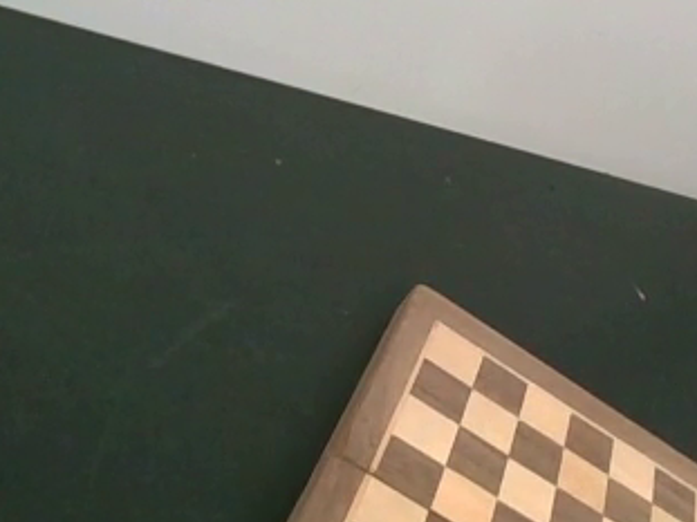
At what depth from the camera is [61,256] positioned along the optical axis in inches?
17.07

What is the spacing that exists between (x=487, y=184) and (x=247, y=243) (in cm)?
22.9

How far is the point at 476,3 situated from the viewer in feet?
2.117

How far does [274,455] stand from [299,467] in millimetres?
12

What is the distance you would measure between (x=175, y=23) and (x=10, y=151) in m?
0.184

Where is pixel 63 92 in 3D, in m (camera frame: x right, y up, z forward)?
(-0.152, 0.090, 0.514)

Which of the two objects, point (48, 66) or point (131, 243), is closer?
point (131, 243)

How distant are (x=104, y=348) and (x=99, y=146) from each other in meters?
0.135

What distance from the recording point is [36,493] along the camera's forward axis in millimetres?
348

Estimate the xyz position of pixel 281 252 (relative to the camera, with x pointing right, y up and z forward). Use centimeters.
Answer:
(-3.6, 0.4, 50.2)

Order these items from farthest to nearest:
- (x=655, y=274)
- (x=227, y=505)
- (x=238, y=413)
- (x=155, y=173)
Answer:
(x=655, y=274) > (x=155, y=173) > (x=238, y=413) > (x=227, y=505)

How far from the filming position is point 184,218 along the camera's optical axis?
487mm

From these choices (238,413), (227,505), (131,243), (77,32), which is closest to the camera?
(227,505)

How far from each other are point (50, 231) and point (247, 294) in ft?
0.315

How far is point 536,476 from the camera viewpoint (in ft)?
1.423

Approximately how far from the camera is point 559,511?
1.388 ft

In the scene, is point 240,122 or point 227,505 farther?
point 240,122

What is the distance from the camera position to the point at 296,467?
40.5cm

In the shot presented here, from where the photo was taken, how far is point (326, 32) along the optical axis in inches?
25.14

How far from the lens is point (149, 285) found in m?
0.443

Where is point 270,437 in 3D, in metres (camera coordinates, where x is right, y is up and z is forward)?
(-0.035, -0.081, 0.411)

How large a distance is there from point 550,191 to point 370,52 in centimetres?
17.6

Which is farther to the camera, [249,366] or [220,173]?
[220,173]
